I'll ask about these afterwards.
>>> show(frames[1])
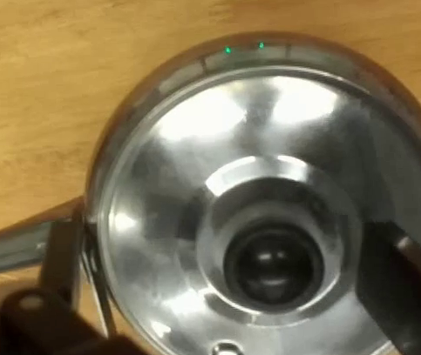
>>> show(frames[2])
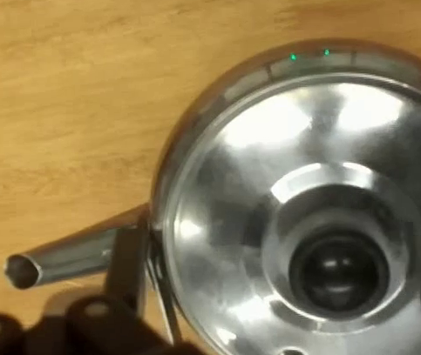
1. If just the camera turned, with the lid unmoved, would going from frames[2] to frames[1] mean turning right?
Yes.
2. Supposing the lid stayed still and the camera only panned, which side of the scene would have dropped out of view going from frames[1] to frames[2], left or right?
Right.
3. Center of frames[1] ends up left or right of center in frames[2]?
Right.
